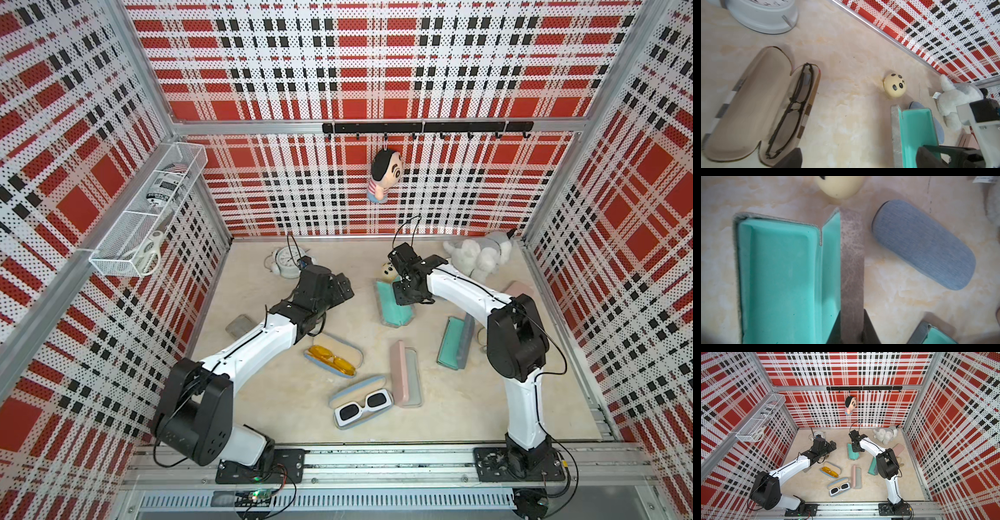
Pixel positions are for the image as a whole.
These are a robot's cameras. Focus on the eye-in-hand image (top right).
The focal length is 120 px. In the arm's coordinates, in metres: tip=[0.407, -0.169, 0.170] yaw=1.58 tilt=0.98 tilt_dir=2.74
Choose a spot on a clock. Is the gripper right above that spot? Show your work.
Clock: pixel (761, 14)
Spot straight below the gripper: (815, 145)
Error right in the picture ≈ -0.124 m
Error up in the picture ≈ 0.192 m
Picture right, in the arm's axes = (cos(yaw), sin(yaw)) = (cos(1.58), sin(1.58)) = (-0.009, 1.000)
Picture up, in the arm's axes = (-sin(yaw), cos(yaw)) = (-1.000, -0.009)
Move = error right × picture right + error up × picture up = -0.124 × (-0.009, 1.000) + 0.192 × (-1.000, -0.009) = (-0.191, -0.126) m
Target = tip + move = (0.407, -0.169) + (-0.191, -0.126) = (0.216, -0.295) m
Distance to move = √((-0.191)² + (-0.126)²) = 0.229 m
Lined up (within 0.02 m)? 0.229 ≥ 0.02, so no
